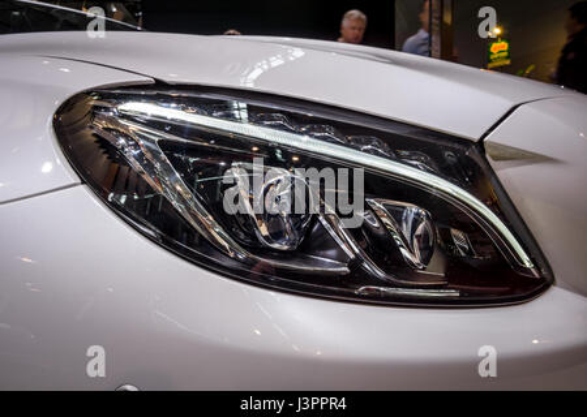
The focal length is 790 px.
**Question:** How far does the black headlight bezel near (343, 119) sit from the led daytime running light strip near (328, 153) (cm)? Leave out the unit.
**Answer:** 7.2

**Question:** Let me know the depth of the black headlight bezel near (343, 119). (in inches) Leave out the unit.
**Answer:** 40.3

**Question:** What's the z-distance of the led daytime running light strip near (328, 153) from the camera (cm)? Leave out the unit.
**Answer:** 97.6

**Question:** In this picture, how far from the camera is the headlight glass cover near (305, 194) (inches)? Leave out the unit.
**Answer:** 37.8

